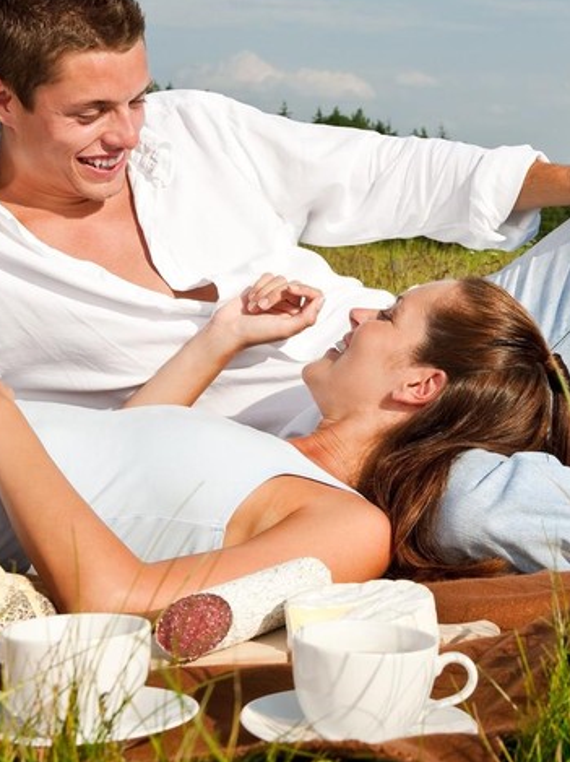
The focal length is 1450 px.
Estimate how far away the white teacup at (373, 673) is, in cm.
215.4
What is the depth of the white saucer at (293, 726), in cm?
223.0
